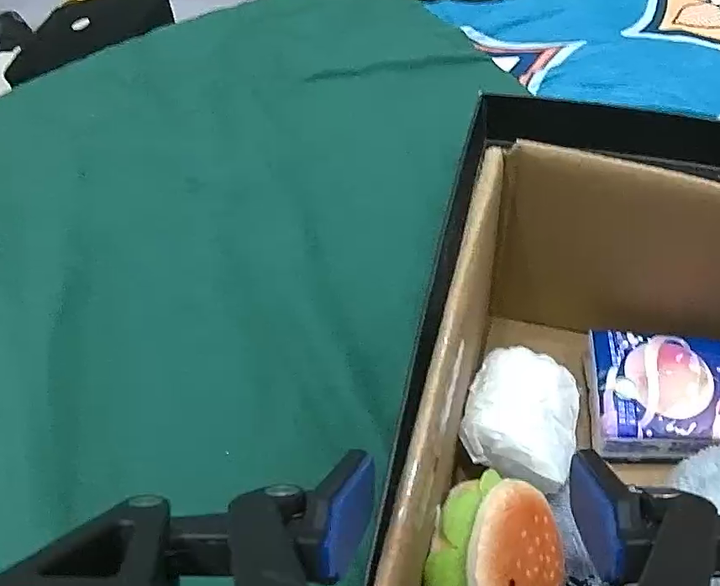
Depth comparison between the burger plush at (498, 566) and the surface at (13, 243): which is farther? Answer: The surface at (13, 243).
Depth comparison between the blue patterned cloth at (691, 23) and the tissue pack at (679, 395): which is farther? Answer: The blue patterned cloth.
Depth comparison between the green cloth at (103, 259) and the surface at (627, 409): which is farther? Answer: The green cloth at (103, 259).
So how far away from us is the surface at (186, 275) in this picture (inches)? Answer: Around 12.1 inches.
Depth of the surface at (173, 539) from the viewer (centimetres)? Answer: Around 9.2 centimetres.
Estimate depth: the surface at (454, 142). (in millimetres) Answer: Around 339 millimetres.
